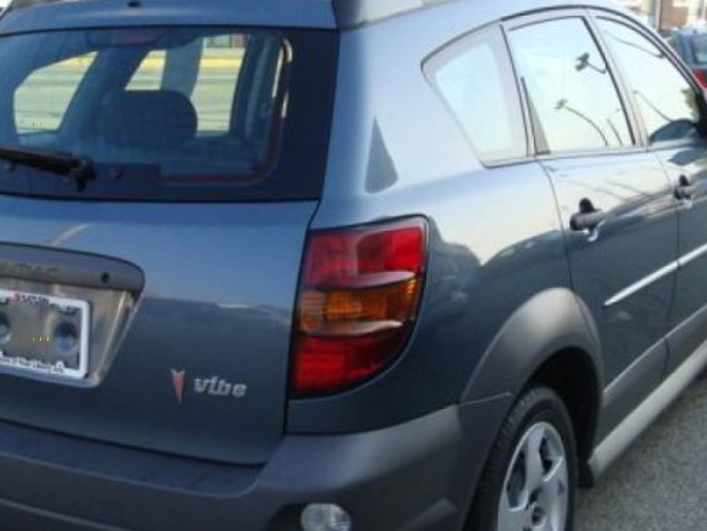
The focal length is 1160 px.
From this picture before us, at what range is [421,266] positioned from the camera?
2.62 m

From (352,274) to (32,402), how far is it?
0.87 m

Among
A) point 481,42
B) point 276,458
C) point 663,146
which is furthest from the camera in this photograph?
point 663,146

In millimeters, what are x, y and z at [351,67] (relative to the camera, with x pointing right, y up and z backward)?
(-5, 467, -2732)

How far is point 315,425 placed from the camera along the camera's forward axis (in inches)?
99.4

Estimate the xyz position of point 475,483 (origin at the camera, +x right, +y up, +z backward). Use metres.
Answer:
(0.30, -0.53, -2.81)

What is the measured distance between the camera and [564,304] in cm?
316

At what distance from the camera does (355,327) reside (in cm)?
252

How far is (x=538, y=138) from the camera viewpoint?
3.32 metres

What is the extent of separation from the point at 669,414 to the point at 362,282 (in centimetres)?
289

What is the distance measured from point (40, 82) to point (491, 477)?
1.75m

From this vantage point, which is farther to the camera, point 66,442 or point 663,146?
point 663,146

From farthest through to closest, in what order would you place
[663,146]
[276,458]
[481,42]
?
1. [663,146]
2. [481,42]
3. [276,458]

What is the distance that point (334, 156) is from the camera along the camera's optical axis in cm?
262

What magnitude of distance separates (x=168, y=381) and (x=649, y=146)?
7.06ft

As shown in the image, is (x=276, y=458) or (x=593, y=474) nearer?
(x=276, y=458)

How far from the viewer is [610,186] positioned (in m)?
3.55

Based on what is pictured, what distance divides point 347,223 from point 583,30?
66.7 inches

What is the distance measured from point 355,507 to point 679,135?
2464 millimetres

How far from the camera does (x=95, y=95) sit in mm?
3050

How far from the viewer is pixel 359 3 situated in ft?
9.30

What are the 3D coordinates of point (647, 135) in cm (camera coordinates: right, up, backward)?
(103, 46, -408)
